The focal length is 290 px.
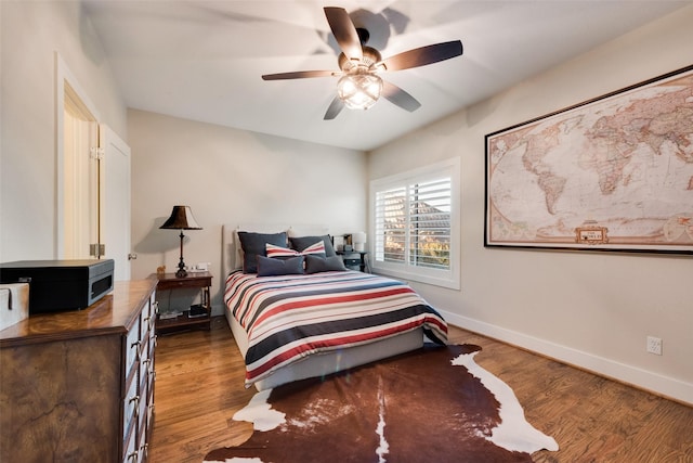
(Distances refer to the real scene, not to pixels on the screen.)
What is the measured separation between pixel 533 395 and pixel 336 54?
297 centimetres

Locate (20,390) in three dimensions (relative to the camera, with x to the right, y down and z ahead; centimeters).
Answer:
(-80, 39, 70)

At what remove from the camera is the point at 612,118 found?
7.25 ft

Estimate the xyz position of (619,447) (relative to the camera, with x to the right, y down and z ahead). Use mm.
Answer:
(1459, 1150, 1526)

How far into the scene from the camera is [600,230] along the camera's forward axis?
7.47 feet

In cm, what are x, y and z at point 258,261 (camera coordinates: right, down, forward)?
(-100, 34, 323)

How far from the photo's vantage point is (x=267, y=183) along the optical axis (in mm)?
4191

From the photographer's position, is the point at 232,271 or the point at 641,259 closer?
the point at 641,259

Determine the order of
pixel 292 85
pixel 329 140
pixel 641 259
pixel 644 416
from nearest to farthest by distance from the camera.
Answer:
pixel 644 416 < pixel 641 259 < pixel 292 85 < pixel 329 140

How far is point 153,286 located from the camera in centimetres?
139

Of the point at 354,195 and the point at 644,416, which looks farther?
the point at 354,195

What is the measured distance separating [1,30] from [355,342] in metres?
2.38

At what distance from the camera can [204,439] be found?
1.57 meters

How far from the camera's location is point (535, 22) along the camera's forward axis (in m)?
2.00

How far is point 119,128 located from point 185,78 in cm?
94

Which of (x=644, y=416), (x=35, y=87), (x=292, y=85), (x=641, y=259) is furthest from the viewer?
(x=292, y=85)

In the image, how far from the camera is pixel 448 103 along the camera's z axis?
3.22 meters

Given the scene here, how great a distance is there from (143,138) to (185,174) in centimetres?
59

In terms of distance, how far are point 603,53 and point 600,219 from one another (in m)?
1.31

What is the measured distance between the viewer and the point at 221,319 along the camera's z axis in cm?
368

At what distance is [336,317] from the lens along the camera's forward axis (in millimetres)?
2197

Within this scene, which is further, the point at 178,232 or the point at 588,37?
the point at 178,232

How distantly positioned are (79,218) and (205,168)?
6.17 ft
